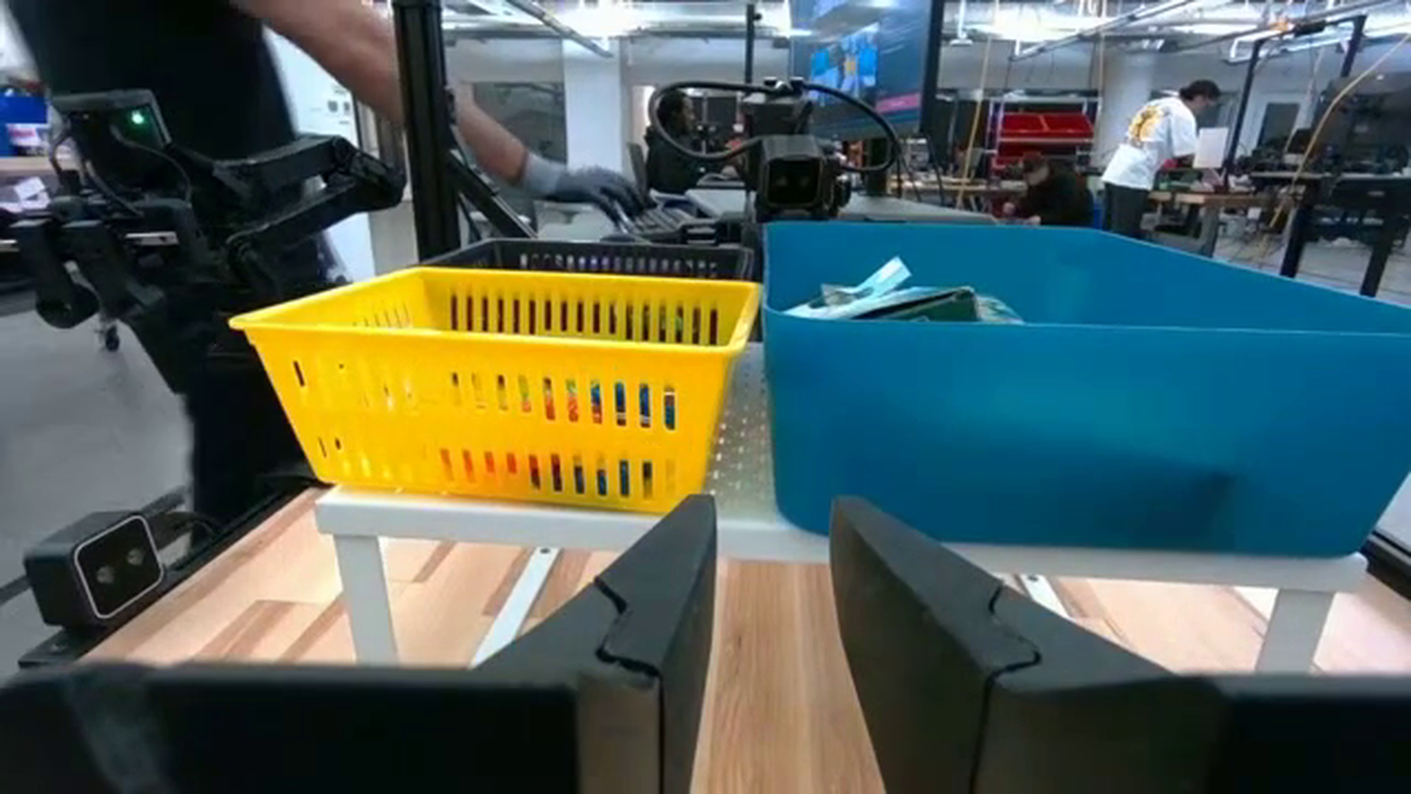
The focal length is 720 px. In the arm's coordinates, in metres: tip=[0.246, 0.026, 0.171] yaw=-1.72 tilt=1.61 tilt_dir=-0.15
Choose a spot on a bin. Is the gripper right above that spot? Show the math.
Bin: at (1178, 417)
Spot straight below the gripper: below the image
Gap right in the image ≈ 0.113 m
Gap up in the image ≈ 0.078 m
Image right, in the arm's axes = (cos(yaw), sin(yaw)) = (cos(-1.72), sin(-1.72)) = (-0.149, -0.989)
Image up, in the arm's axes = (-sin(yaw), cos(yaw)) = (0.989, -0.149)
Move = gap right * image right + gap up * image up = 0.113 * (-0.149, -0.989) + 0.078 * (0.989, -0.149) = (0.060, -0.123) m
Goal = tip + move = (0.246, 0.026) + (0.060, -0.123) = (0.306, -0.097) m
Length of the move = sqrt(0.060^2 + (-0.123)^2) = 0.137 m
Lined up (within 0.02 m)? 0.137 >= 0.02, so no
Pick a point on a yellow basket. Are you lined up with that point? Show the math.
Yellow basket: at (497, 384)
Spot straight below the gripper: below the image
Gap right in the image ≈ -0.071 m
Gap up in the image ≈ 0.103 m
Image right, in the arm's axes = (cos(yaw), sin(yaw)) = (cos(-1.72), sin(-1.72)) = (-0.149, -0.989)
Image up, in the arm's axes = (-sin(yaw), cos(yaw)) = (0.989, -0.149)
Move = gap right * image right + gap up * image up = -0.071 * (-0.149, -0.989) + 0.103 * (0.989, -0.149) = (0.112, 0.055) m
Goal = tip + move = (0.246, 0.026) + (0.112, 0.055) = (0.358, 0.081) m
Length of the move = sqrt(0.112^2 + 0.055^2) = 0.125 m
Lined up (within 0.02 m)? 0.125 >= 0.02, so no
